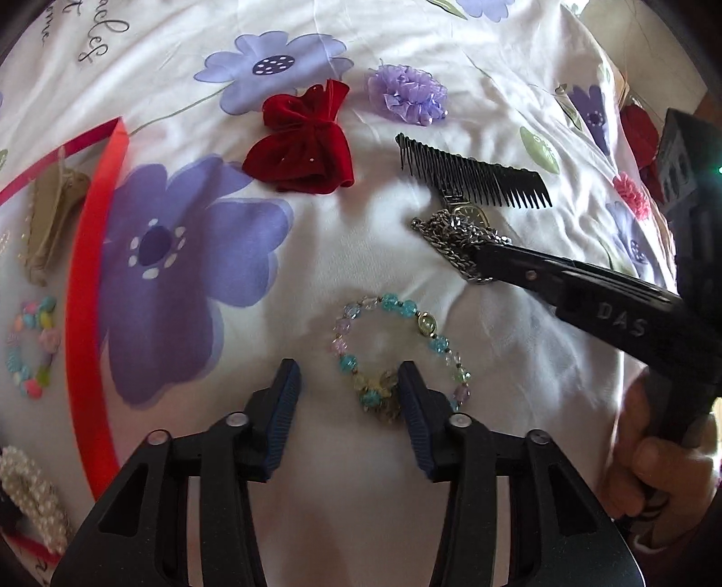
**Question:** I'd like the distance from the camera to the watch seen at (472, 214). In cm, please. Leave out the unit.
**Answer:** 16.8

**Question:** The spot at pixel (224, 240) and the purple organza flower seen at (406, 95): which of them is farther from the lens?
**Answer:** purple organza flower seen at (406, 95)

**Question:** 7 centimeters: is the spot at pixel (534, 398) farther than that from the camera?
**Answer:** Yes

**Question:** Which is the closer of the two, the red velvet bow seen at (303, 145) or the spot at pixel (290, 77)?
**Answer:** red velvet bow seen at (303, 145)

